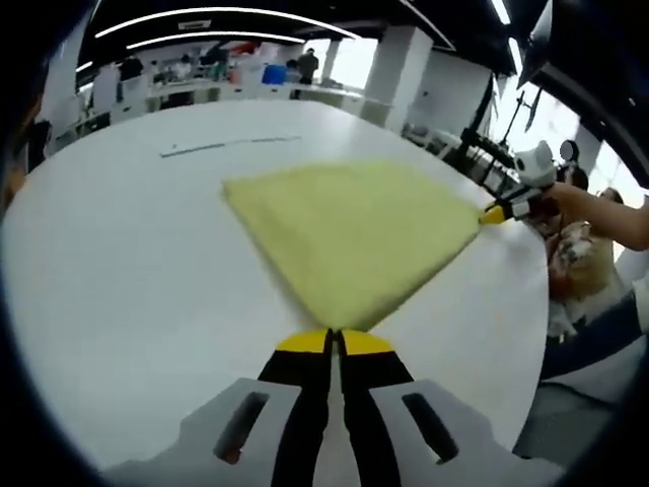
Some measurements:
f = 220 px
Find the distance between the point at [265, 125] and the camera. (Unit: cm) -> 44.8 cm
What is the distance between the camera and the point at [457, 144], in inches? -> 63.3 in
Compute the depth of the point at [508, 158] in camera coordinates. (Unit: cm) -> 48.8 cm
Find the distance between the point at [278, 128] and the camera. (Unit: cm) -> 44.8 cm
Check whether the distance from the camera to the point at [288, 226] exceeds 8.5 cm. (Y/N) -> Y
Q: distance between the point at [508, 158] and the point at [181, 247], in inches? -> 32.4 in
